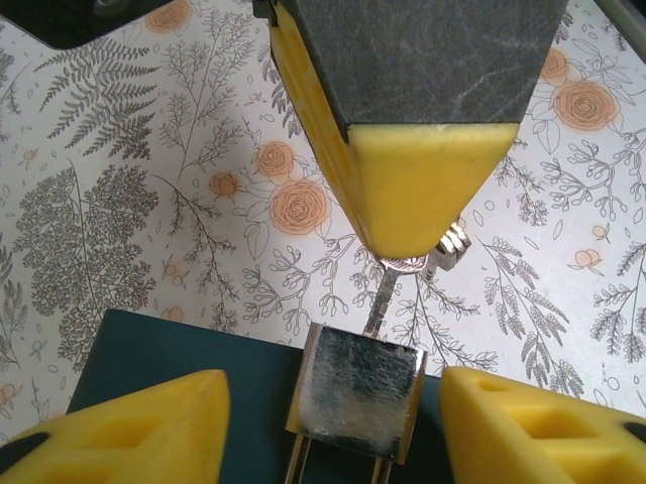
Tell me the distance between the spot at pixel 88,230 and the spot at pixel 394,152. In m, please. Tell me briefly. Roughly 0.268 meters in a straight line.
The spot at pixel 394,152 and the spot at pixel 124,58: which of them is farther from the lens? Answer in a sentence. The spot at pixel 124,58 is farther.
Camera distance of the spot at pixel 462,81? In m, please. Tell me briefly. 0.074 meters from the camera.
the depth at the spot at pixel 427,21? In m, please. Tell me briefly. About 0.070 meters.
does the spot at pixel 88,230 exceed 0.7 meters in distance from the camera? No
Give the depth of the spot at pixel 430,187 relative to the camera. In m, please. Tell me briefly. Roughly 0.083 meters from the viewpoint.
